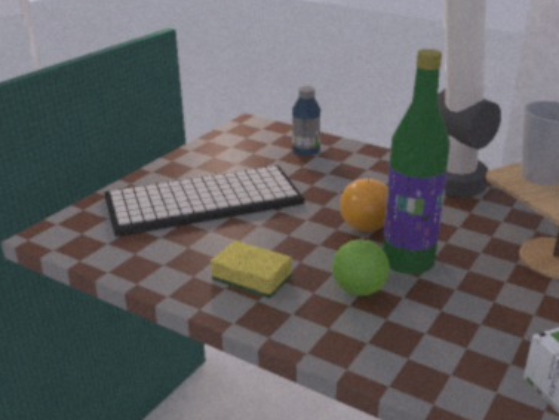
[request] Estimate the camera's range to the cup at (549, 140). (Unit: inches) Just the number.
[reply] 34.4
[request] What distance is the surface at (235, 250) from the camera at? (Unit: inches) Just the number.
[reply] 36.6
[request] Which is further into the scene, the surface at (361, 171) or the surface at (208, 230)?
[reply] surface at (361, 171)
